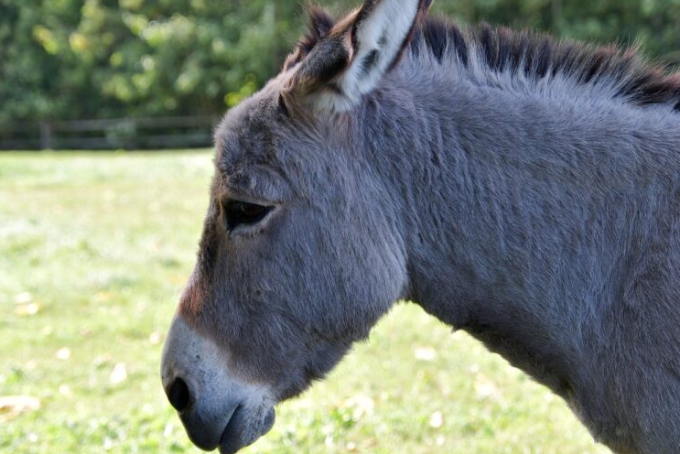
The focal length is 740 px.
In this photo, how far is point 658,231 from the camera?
224 centimetres

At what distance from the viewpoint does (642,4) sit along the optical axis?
24.7m

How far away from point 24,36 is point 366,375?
33921mm

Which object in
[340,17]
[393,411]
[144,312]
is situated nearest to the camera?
[340,17]

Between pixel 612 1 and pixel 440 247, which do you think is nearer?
pixel 440 247

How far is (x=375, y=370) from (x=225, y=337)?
10.3 ft

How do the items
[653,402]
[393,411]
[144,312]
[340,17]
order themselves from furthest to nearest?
[144,312] > [393,411] > [340,17] > [653,402]

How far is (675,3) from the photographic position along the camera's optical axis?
2328 centimetres

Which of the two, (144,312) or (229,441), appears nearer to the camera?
(229,441)

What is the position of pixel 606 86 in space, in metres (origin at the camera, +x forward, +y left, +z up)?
(2.47, -0.89, 0.47)

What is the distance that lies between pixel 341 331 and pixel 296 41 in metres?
1.17

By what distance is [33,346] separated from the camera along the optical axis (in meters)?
5.87

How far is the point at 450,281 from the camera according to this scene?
2358mm

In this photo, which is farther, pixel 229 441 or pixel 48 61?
pixel 48 61

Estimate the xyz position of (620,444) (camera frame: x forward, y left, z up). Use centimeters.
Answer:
(228, -86, -67)

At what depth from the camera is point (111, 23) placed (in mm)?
32303

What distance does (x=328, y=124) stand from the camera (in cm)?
231

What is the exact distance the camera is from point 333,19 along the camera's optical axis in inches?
102

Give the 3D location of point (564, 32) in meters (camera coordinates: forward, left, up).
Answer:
(25.16, -7.62, 6.61)

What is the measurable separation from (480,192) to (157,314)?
15.7 ft

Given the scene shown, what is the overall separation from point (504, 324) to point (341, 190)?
681mm

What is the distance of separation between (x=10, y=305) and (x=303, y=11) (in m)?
5.36

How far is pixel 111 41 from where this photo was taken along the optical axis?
107ft
